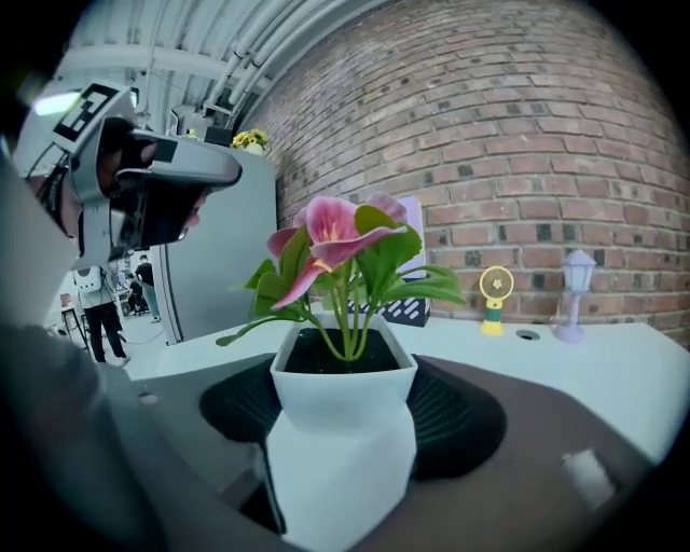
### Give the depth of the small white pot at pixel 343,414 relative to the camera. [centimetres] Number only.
6.3

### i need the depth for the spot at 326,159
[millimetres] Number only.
613

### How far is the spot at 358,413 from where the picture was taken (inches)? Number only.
2.5

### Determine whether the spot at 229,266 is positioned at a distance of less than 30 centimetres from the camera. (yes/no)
no

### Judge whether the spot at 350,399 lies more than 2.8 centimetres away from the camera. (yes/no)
yes

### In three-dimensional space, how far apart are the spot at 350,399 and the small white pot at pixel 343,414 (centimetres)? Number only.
1.2

